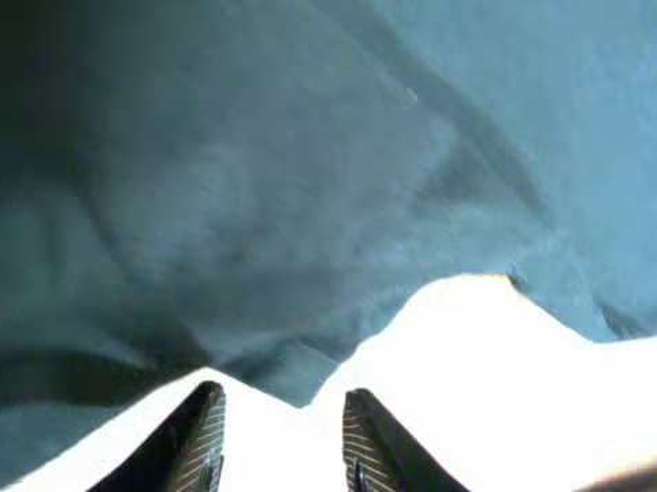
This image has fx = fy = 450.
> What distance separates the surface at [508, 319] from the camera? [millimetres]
approx. 185 millimetres
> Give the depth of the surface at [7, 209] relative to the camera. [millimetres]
approx. 86 millimetres
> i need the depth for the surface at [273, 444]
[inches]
approx. 6.0 inches
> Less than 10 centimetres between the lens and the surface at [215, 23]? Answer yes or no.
yes
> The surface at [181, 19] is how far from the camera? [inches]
approx. 3.3 inches
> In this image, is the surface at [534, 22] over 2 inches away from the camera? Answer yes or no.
yes
